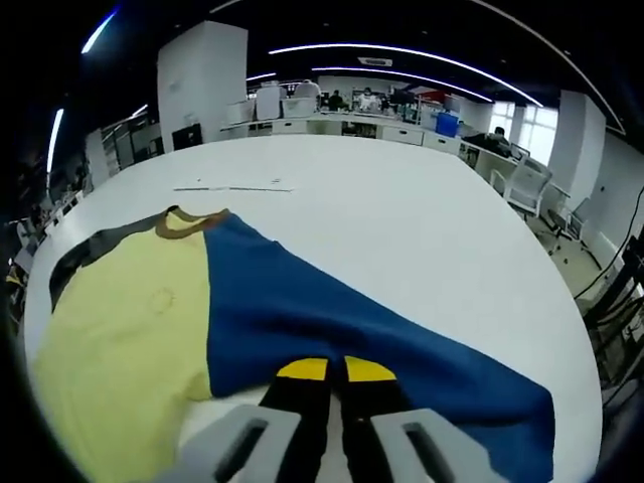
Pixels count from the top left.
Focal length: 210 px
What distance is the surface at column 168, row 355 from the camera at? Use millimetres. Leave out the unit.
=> 106
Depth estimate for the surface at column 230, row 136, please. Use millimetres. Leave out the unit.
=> 2257
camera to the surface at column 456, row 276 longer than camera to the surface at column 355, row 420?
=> yep
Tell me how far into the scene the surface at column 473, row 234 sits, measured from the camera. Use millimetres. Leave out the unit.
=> 251
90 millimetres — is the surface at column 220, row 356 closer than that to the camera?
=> nope
